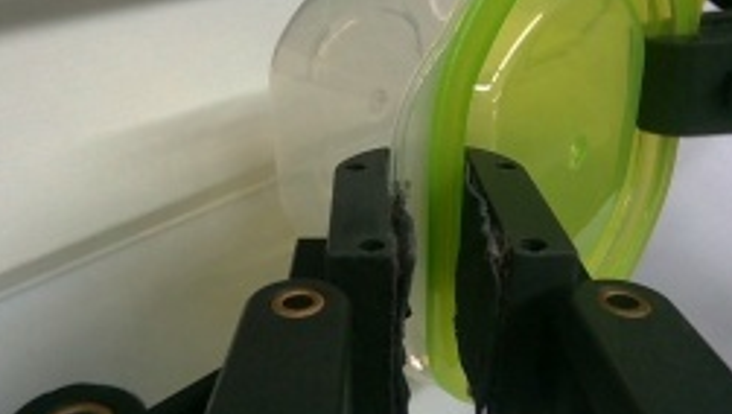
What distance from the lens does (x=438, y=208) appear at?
0.346 feet

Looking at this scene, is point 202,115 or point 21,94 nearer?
point 21,94

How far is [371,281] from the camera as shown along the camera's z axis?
7.8cm

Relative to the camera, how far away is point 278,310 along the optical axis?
0.071m

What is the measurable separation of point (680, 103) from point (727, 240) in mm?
183

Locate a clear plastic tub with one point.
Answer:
(360,53)

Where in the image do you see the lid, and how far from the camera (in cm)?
(564, 53), 14.2 cm

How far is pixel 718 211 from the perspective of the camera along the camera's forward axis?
0.991 feet

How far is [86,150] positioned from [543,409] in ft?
0.489

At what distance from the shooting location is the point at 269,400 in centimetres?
5.8

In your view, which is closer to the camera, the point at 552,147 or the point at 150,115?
the point at 552,147

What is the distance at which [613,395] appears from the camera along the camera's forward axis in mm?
62

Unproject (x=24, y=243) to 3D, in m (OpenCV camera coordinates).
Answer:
(-0.086, 0.009, 0.160)

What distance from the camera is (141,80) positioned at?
0.669 ft

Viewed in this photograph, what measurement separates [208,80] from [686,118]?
0.147 m

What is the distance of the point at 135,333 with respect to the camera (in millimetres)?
171

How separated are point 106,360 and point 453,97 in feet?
0.384

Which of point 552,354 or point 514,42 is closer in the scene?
point 552,354

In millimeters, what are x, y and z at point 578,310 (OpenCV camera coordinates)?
(24, 12, 72)
